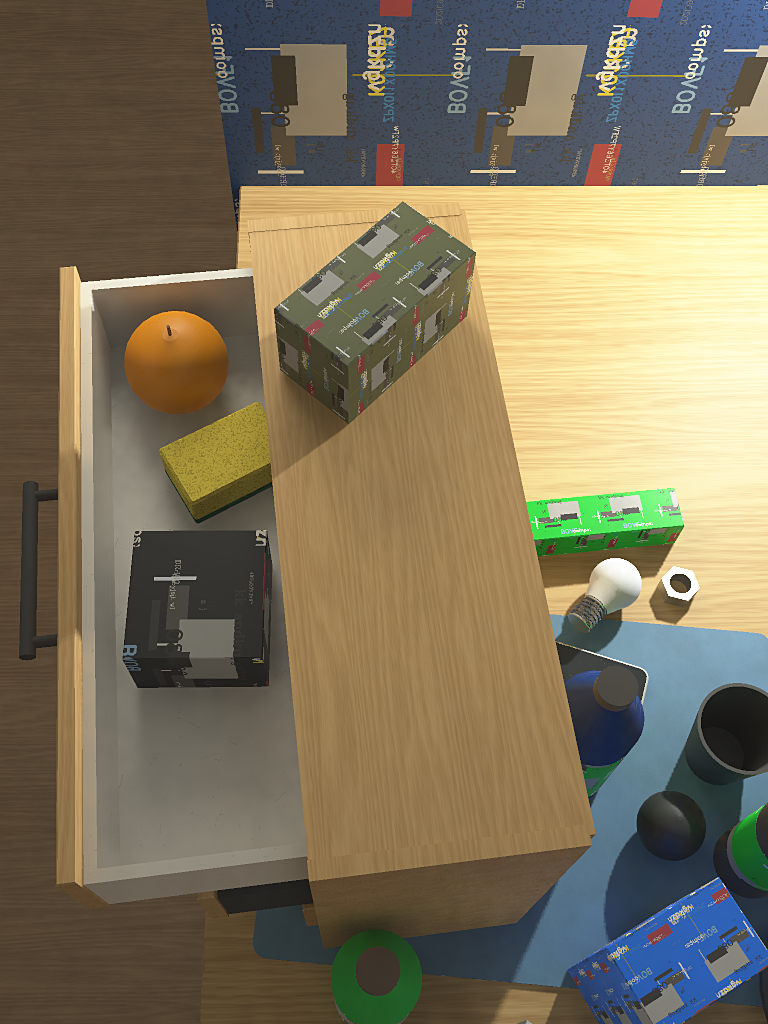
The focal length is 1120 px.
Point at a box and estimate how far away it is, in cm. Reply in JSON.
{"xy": [605, 521], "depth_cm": 106.8}
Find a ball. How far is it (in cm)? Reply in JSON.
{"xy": [671, 825], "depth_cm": 91.8}
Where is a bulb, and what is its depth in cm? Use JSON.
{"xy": [606, 593], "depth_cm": 102.9}
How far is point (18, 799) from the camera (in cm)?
188.0
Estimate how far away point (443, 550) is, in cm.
71.8
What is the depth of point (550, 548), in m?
1.077
